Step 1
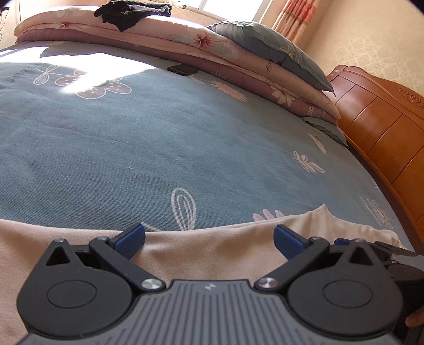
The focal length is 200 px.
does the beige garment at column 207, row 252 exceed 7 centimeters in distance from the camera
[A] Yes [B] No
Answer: A
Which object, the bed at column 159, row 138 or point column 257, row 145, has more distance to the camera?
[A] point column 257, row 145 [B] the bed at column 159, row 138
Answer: A
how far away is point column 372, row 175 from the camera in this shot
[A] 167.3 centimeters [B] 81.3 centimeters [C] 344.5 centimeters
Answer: B
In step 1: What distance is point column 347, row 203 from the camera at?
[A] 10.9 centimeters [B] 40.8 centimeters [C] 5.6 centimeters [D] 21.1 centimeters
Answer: B
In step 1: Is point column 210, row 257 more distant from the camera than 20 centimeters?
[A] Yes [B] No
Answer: B
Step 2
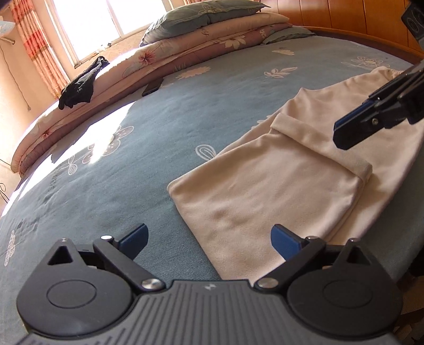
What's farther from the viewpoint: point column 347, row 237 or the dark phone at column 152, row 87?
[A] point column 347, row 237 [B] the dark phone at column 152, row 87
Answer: B
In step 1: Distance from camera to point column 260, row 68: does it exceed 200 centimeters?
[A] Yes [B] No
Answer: B
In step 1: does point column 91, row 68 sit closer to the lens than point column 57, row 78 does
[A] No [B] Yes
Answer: A
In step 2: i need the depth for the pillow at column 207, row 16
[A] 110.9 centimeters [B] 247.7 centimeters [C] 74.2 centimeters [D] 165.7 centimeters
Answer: C
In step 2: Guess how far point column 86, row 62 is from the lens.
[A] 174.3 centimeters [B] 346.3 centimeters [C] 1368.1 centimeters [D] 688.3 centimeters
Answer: A
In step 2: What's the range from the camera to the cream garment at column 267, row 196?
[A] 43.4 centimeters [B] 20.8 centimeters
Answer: B
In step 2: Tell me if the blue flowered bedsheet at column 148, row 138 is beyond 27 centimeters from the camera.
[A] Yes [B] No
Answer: A
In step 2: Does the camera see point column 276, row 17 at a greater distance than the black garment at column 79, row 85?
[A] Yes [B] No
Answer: A
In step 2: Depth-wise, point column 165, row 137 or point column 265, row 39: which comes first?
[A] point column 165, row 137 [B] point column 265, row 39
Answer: A
